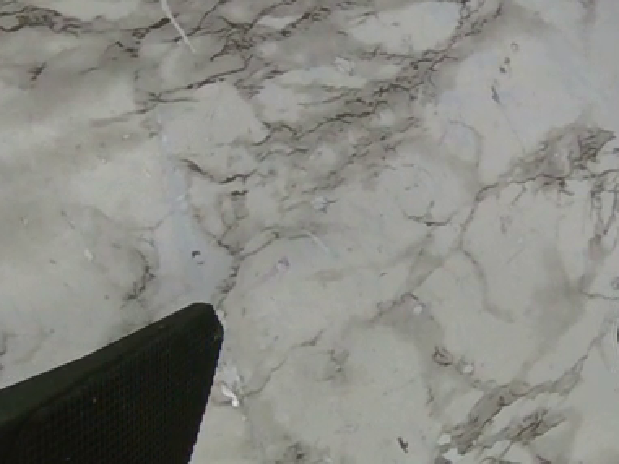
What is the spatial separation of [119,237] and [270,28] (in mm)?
113

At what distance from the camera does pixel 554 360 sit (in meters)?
0.394

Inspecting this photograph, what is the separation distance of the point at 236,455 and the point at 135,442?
0.191 metres

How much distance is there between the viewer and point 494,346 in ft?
1.220

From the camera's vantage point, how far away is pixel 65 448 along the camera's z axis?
9.6 centimetres

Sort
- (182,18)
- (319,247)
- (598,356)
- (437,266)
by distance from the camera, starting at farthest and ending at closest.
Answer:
(598,356), (437,266), (319,247), (182,18)

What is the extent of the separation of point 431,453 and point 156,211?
0.575ft

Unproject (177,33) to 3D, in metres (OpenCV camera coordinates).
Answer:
(-0.051, -0.080, 0.300)

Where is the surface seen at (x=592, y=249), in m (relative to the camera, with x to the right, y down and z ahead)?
(0.176, 0.011, 0.418)

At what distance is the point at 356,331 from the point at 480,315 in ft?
0.257

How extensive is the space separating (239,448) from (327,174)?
0.408 ft

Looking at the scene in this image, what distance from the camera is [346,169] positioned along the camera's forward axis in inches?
13.16

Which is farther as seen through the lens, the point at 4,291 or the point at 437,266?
the point at 437,266

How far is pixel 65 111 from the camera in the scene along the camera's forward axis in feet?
0.909

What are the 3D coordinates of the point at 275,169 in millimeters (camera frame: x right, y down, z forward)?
(-13, -27, 316)

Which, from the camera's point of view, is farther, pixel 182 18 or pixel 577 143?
pixel 577 143

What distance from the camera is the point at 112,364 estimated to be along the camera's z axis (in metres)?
0.112

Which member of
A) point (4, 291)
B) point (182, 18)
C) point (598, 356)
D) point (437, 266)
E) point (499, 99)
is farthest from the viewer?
point (598, 356)

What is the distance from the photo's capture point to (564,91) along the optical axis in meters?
0.416

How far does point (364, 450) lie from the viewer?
327 millimetres

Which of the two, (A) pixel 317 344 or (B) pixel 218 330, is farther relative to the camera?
(A) pixel 317 344

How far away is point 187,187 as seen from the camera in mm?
297

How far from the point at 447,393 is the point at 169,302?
0.149m
